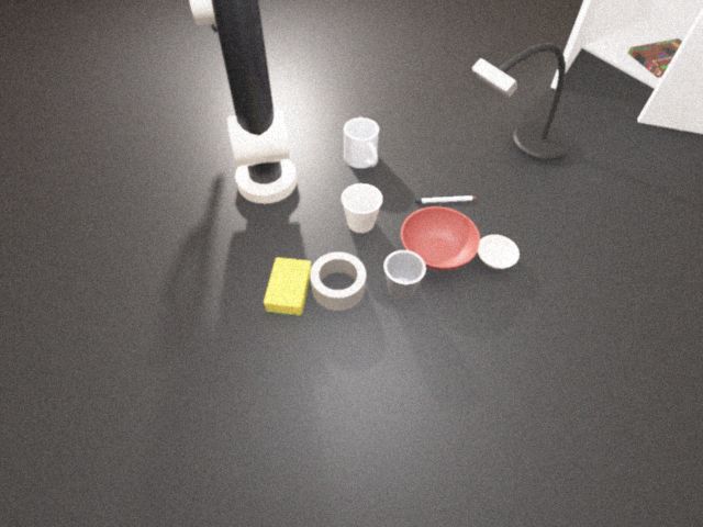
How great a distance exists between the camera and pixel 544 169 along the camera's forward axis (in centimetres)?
117.4

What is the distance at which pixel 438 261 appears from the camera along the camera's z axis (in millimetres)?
997

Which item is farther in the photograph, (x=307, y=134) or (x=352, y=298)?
(x=307, y=134)

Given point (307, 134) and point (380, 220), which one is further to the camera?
point (307, 134)

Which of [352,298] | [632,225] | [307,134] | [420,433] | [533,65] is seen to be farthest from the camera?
[533,65]

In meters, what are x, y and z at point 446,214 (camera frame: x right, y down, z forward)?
(0.204, -0.105, 1.031)

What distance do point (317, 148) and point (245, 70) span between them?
1.173 feet

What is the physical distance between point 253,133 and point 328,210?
235mm

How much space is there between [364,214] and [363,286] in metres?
0.159

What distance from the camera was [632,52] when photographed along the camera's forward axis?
1459 mm

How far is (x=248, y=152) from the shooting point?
98.9cm

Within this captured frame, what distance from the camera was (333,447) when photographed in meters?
0.777

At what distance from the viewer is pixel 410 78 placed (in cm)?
140.0

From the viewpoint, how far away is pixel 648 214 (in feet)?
3.570

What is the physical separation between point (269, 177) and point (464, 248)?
1.485ft

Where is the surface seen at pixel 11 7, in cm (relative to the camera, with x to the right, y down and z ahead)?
(-115.2, -86.9, 162.9)

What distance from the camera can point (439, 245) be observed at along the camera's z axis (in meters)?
1.024

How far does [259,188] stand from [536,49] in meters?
0.630

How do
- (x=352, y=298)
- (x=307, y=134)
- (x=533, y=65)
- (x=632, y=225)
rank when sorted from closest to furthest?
(x=352, y=298)
(x=632, y=225)
(x=307, y=134)
(x=533, y=65)

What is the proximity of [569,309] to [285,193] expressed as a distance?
64.6 centimetres

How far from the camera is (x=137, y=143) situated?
3.993 feet

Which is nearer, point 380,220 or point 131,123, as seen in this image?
point 380,220

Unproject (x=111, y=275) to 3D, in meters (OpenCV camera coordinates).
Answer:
(-0.486, 0.023, 0.974)
